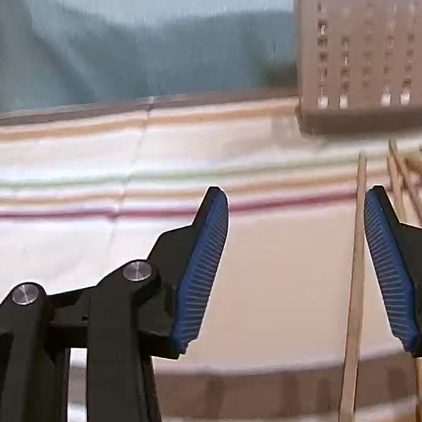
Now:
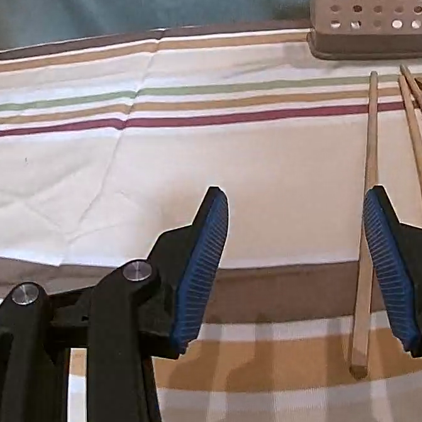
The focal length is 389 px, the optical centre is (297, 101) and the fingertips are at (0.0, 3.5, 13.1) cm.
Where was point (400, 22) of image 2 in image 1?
[388, 95]
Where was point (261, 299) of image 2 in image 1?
[254, 400]
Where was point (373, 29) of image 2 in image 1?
[362, 104]
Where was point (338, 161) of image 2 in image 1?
[326, 254]
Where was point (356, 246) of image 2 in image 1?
[342, 348]
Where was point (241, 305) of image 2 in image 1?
[236, 406]
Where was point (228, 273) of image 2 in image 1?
[221, 376]
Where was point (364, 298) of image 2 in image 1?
[349, 398]
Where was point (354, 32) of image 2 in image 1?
[342, 108]
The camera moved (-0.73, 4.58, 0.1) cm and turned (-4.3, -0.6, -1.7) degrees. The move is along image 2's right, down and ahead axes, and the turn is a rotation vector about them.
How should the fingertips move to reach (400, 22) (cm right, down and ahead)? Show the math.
In image 1: (388, 95)
Lens distortion: too large to triangulate
Depth by eye ≈ 34.8 cm
Right of the camera ≈ 9.6 cm
Down from the camera ≈ -7.4 cm
Offset = (right, down, depth) - fingertips = (9.6, -7.4, 34.8) - (0.0, 3.5, 13.1) = (9.6, -10.9, 21.7) cm
Between the fingers? no
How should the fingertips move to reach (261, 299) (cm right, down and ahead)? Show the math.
In image 1: (254, 400)
Lens distortion: too large to triangulate
Depth by eye ≈ 16.0 cm
Right of the camera ≈ -1.6 cm
Down from the camera ≈ 9.0 cm
Offset = (right, down, depth) - fingertips = (-1.6, 9.0, 16.0) - (0.0, 3.5, 13.1) = (-1.6, 5.5, 2.9) cm
Between the fingers? no
